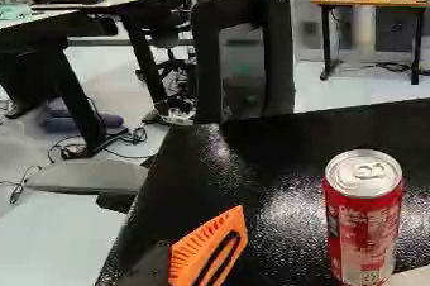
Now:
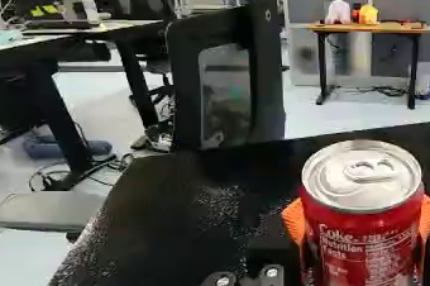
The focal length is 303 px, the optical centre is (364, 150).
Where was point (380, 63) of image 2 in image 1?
[384, 38]
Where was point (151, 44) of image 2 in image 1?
[156, 19]
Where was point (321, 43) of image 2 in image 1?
[325, 17]
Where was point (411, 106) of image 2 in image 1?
[415, 82]
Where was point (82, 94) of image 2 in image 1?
[90, 68]
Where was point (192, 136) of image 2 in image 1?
[213, 110]
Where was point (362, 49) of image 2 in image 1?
[366, 24]
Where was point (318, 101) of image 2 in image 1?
[322, 77]
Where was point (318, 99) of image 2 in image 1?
[322, 74]
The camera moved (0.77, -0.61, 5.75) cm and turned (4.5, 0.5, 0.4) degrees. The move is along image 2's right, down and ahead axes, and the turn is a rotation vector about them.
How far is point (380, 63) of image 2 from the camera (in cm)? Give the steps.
In image 1: (384, 38)
Lens distortion: small
Without the rotation = (384, 38) rotated by (-4.5, -0.5, -0.4) degrees = (380, 64)
Shift in y = 64 - 63 = 1 px, too small to triangulate
Depth by eye ~ 322.5 cm
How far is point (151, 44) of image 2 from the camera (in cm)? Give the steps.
In image 1: (156, 19)
Lens distortion: small
Without the rotation = (156, 19) rotated by (-4.5, -0.5, -0.4) degrees = (158, 47)
Shift in x = 158 - 151 = 7 px, too small to triangulate
Depth by eye ~ 234.9 cm
